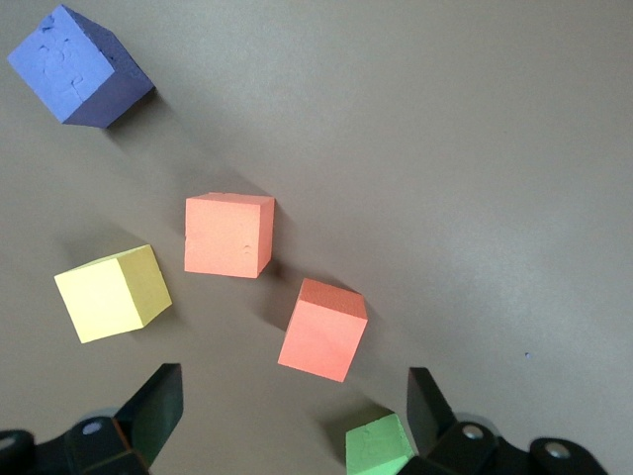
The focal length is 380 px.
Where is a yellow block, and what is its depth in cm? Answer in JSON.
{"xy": [112, 293], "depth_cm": 32.0}
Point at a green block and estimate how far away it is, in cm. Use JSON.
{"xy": [378, 446], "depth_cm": 36.6}
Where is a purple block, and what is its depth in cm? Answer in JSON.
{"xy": [80, 67], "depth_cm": 28.4}
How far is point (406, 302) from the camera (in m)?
0.373
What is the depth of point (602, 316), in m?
0.368
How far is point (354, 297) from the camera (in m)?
0.360
